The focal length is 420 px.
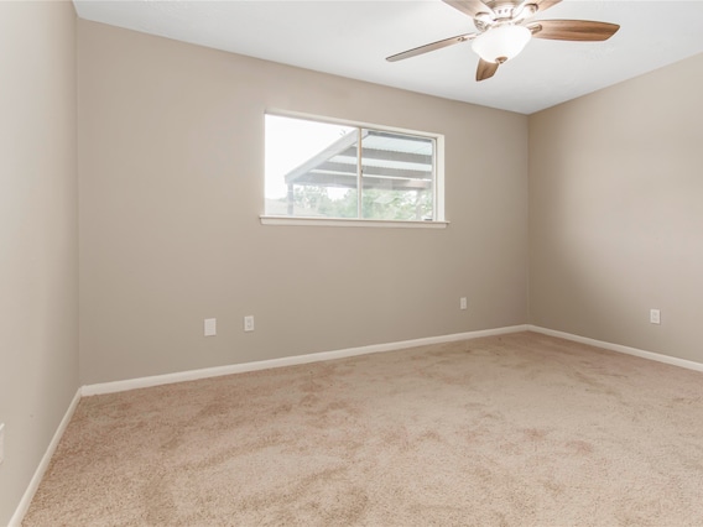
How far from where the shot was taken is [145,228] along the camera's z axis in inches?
114

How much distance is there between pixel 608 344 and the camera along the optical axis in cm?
373

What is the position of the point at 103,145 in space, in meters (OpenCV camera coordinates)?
(-1.59, -0.76, 2.77)

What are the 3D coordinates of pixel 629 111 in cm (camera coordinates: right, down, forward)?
(238, -130, 352)

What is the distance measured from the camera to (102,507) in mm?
1578

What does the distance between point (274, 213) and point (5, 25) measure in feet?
6.75

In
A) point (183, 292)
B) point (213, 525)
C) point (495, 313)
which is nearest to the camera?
point (213, 525)

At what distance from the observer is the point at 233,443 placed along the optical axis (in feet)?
6.70

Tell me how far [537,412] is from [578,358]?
4.52 feet

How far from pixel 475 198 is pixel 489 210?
220 mm

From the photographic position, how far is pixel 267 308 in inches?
128

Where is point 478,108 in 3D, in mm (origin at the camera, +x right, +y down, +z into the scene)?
(1288, -1573, 4218)

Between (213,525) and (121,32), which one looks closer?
(213,525)

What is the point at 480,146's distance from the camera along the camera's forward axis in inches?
167

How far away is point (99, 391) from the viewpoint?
2.76 metres

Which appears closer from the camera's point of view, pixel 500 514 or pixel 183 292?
pixel 500 514

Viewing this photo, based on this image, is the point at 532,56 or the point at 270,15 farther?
the point at 532,56

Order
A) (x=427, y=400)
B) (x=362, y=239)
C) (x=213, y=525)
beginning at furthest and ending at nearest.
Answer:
(x=362, y=239), (x=427, y=400), (x=213, y=525)

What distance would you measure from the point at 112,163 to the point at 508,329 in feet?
12.6

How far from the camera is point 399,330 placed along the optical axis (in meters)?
3.82

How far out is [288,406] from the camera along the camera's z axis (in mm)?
2485

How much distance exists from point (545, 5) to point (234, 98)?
83.8 inches

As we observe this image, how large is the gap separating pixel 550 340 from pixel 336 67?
3.18 meters
